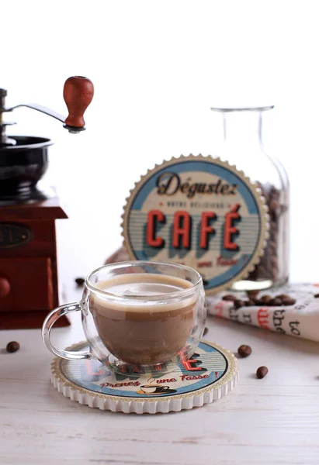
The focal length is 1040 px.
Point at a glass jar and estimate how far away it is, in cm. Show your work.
Position in the image: (270, 187)
Opposite edges: (242, 108), (278, 284)
Span in the image = sqrt((278 - 242)**2 + (284 - 108)**2) = 180 px
Real span ~ 14.0 cm
Depth = focal length * real span / span in the image = 1040 * 14.0 / 180 = 80.9 cm
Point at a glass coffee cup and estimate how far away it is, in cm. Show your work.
Position in the image: (136, 314)
Opposite edges: (42, 332), (203, 301)
Span in the image = sqrt((203 - 42)**2 + (332 - 301)**2) = 164 px
Real span ~ 10.2 cm
Depth = focal length * real span / span in the image = 1040 * 10.2 / 164 = 64.7 cm
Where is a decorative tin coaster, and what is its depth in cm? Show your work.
Position in the image: (149, 385)
Opposite edges: (54, 385), (237, 377)
Span in the image = sqrt((237 - 54)**2 + (385 - 377)**2) = 183 px
Real span ~ 11.3 cm
Depth = focal length * real span / span in the image = 1040 * 11.3 / 183 = 64.2 cm
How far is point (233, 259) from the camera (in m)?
0.802
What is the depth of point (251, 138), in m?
0.806
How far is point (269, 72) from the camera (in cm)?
107.2
